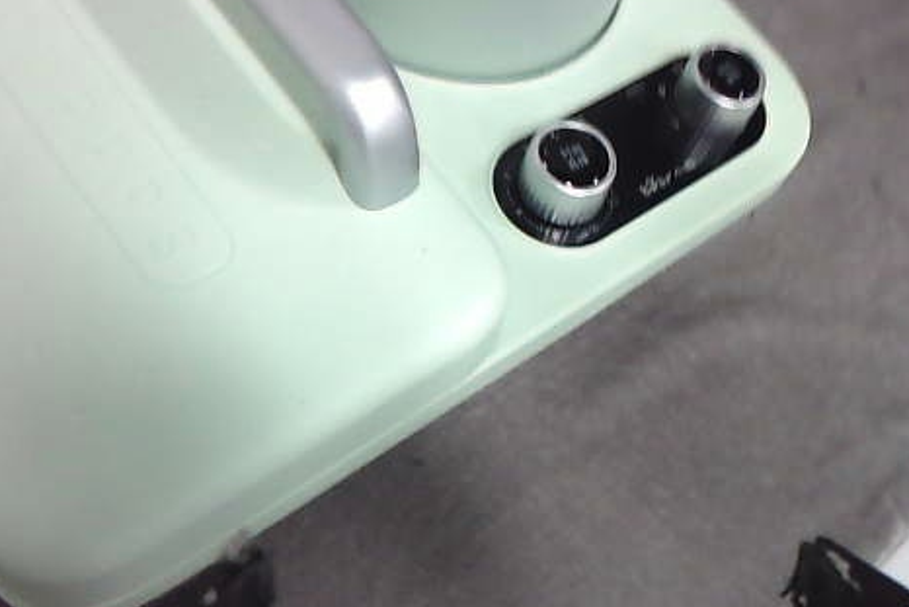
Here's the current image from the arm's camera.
How far apart are the jaw tips and the knob near 568,161, in inches?
=> The gap is 8.5 inches.
